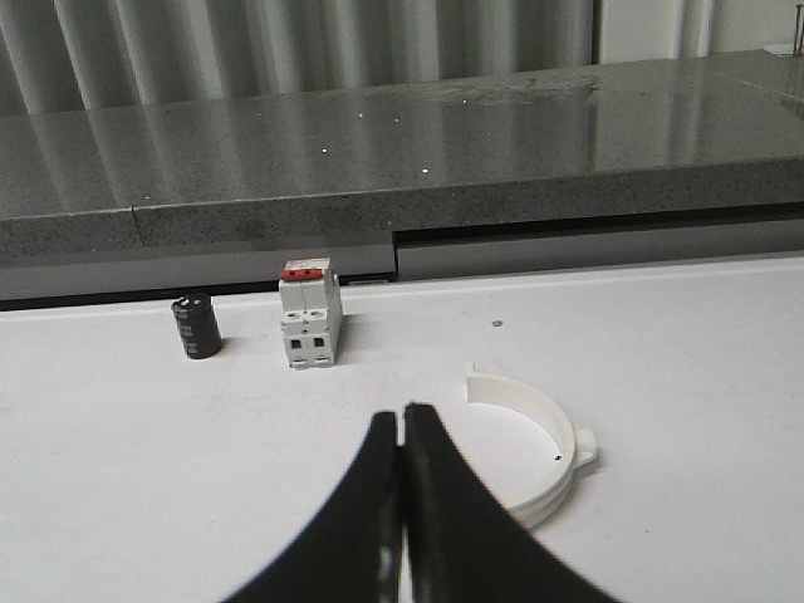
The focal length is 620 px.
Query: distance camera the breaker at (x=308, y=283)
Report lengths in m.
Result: About 0.464m
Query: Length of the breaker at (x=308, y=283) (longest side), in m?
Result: About 0.083m
